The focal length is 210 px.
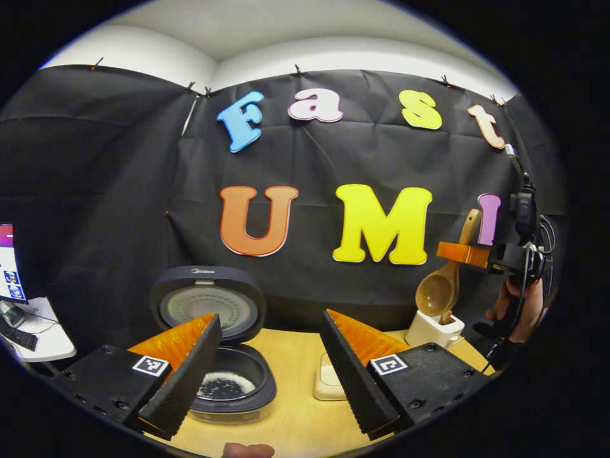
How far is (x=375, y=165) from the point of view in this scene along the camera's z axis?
60.1 cm

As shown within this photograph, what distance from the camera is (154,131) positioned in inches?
24.85

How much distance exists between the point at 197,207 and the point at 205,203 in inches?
1.53

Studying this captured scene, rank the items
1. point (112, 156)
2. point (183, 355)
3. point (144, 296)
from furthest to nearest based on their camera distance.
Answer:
point (144, 296) > point (112, 156) > point (183, 355)

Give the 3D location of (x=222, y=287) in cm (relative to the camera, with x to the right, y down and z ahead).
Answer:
(-12.6, 10.6, 28.4)

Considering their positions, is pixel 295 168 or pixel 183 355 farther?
pixel 295 168

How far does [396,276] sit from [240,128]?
0.892 meters

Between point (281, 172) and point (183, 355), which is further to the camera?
point (281, 172)

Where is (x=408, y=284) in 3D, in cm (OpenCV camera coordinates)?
(35.0, 20.0, 58.2)

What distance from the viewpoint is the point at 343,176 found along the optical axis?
2.057 feet

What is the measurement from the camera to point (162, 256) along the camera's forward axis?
0.731m

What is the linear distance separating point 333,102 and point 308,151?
0.276 meters

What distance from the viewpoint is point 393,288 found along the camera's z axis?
59.2 centimetres

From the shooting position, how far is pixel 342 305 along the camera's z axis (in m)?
0.630

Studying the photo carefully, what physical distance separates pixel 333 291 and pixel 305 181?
42.9 centimetres

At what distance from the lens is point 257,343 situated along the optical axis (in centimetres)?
55.8

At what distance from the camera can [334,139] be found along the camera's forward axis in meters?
0.640

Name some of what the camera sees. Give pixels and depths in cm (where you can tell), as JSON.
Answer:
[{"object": "table", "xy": [295, 357], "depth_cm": 50.3}, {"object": "low white dish", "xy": [326, 380], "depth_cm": 37.2}, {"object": "wooden spoon", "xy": [438, 289]}, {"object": "rice cooker", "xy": [225, 380], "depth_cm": 31.9}, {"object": "white chopstick holder", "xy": [433, 329]}]
